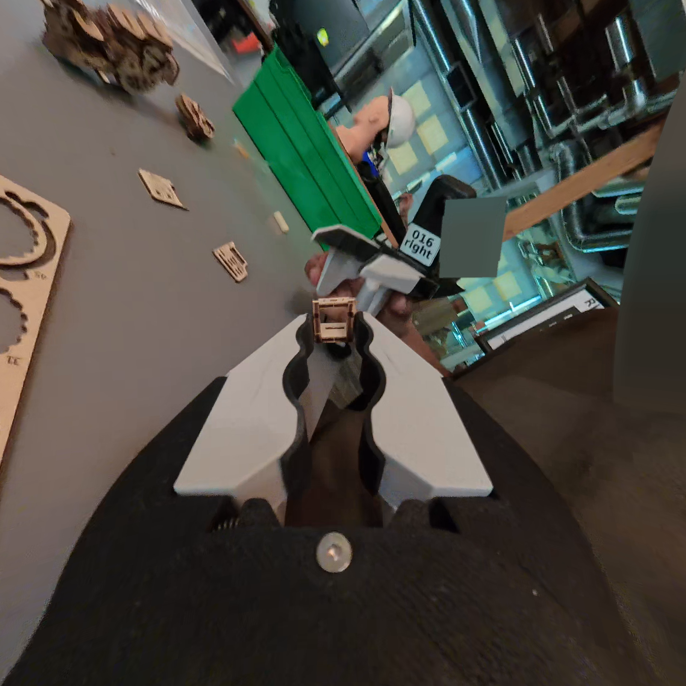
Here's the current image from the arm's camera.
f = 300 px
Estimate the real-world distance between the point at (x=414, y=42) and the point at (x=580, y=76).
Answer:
331.9 centimetres
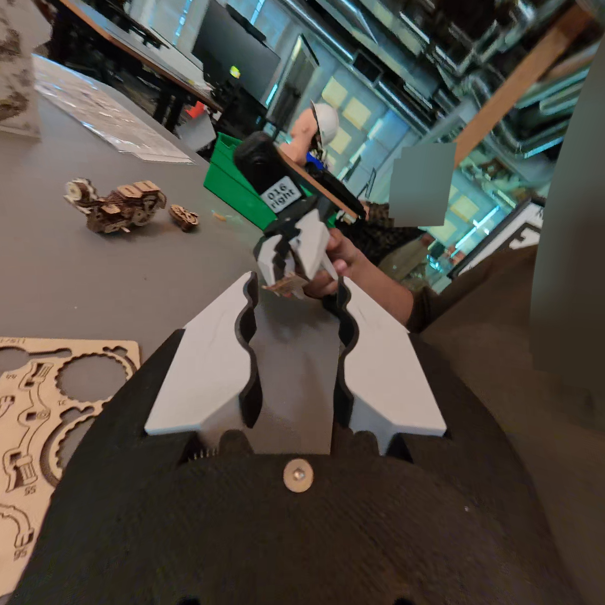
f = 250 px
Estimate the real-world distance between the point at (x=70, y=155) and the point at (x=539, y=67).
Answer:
329.8 centimetres
